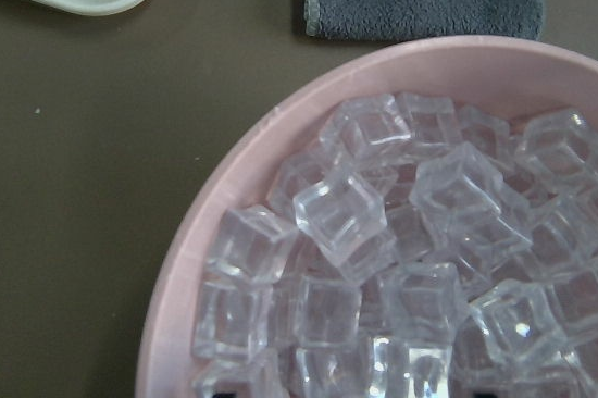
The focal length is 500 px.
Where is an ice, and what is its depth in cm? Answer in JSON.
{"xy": [250, 248], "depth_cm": 16.9}
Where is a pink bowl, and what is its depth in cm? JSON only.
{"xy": [514, 77], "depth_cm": 17.1}
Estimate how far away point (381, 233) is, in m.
0.18
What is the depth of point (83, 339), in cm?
21.7
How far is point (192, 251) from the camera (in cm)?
14.9
